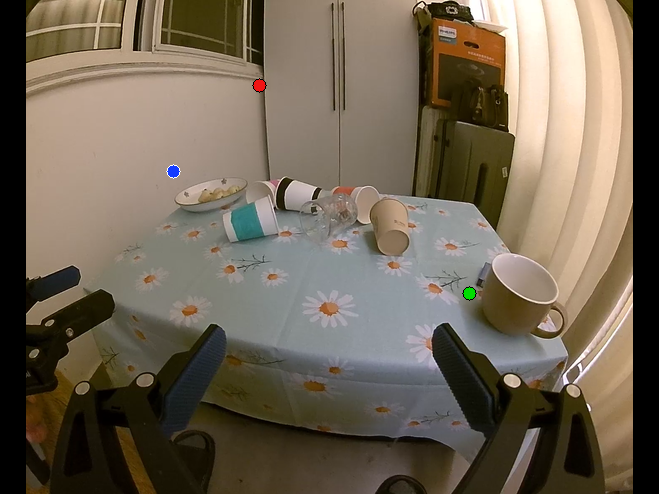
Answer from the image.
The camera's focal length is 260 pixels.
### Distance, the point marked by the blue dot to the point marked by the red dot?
Between the point marked by the blue dot and the point marked by the red dot, the distance is 97.5 centimetres.

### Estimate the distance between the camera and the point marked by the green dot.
The point marked by the green dot is at a depth of 32.1 centimetres.

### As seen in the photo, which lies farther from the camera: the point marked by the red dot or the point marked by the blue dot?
Between the point marked by the red dot and the point marked by the blue dot, the object deeper in the scene is the point marked by the red dot.

